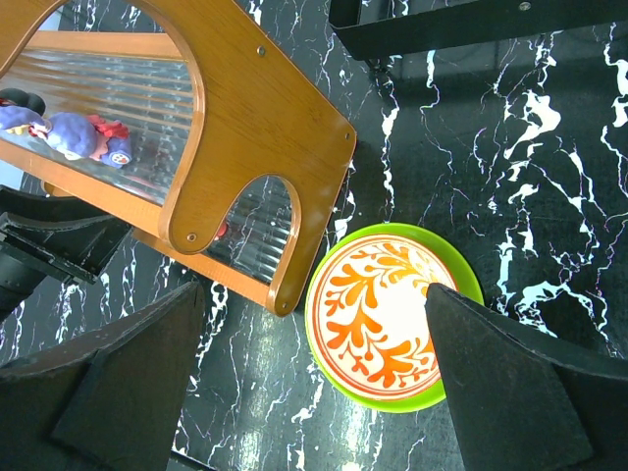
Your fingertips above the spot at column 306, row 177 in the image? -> no
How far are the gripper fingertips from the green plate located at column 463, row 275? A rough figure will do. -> approximately 7 inches
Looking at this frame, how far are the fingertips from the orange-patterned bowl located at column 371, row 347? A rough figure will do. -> approximately 7 inches
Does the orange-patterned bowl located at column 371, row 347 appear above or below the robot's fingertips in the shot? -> below
